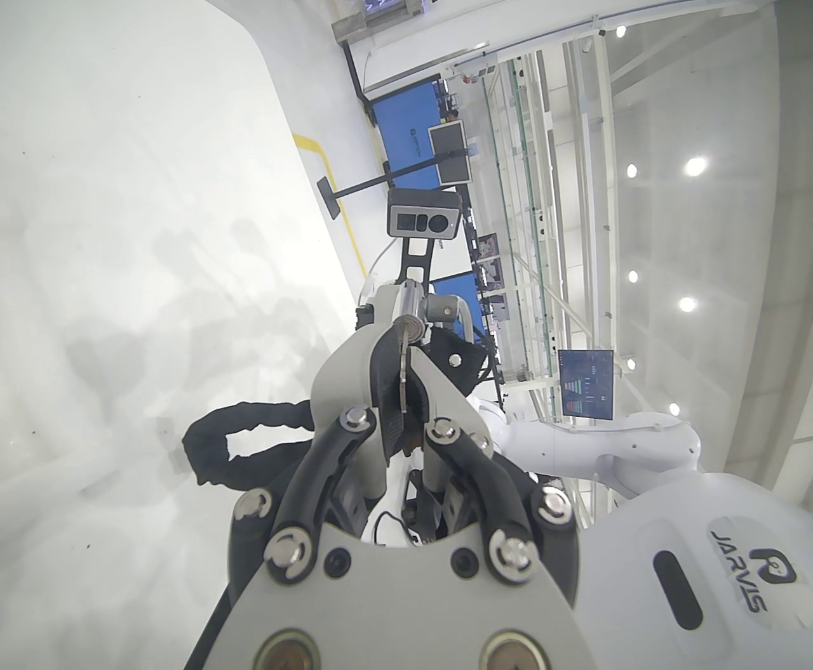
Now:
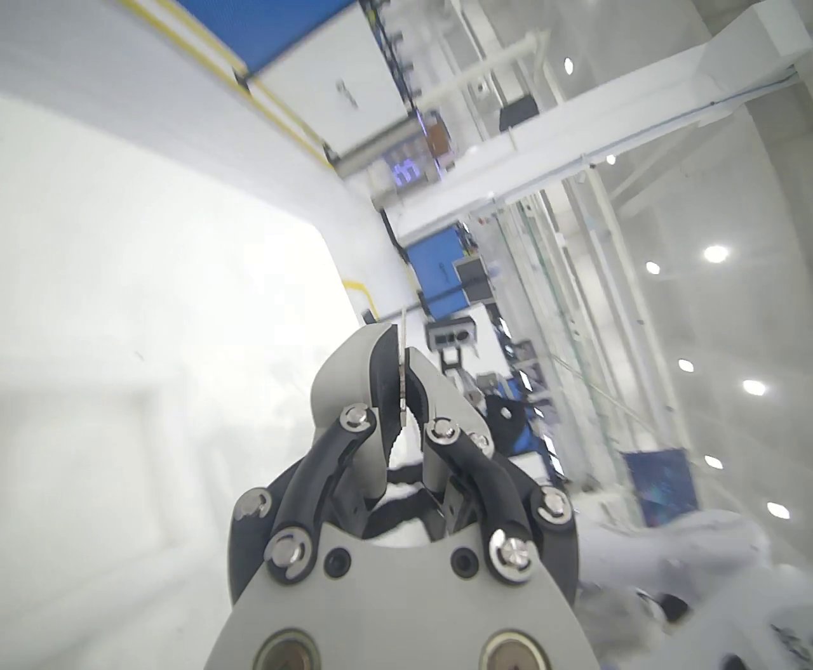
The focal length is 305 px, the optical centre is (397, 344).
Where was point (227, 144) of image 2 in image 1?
out of view
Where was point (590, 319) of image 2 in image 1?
[558, 218]
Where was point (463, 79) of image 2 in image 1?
out of view
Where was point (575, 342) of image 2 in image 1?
[538, 241]
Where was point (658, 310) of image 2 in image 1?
[624, 217]
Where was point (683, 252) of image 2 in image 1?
[664, 159]
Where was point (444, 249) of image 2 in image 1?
[418, 108]
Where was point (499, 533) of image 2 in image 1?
on the gripper
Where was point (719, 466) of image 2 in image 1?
[633, 367]
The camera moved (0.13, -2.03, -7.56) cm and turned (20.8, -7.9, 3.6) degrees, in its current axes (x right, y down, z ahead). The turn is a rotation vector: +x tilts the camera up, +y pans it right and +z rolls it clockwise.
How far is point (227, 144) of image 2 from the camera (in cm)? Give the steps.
Match in image 1: out of view, so can't triangulate
Depth ≈ 175.7 cm
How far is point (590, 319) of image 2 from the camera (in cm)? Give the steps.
Match in image 1: (558, 218)
Lens distortion: small
Corrected for the turn = (558, 218) rotated by (-20.8, 7.9, -3.6) degrees = (594, 319)
Parallax in x = 594 − 590 = 4 px, too small to triangulate
Depth ≈ 468.2 cm
